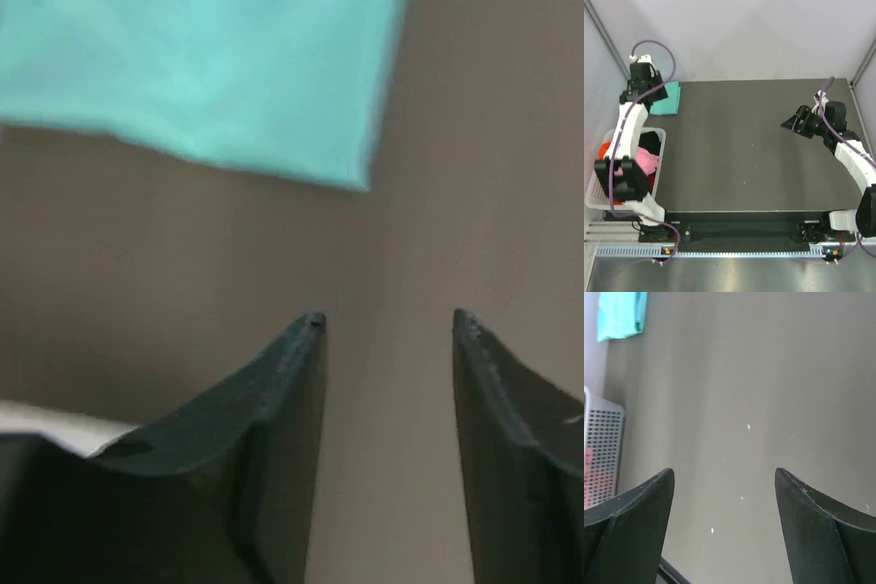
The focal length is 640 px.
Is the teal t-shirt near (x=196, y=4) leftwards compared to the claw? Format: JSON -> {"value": true}
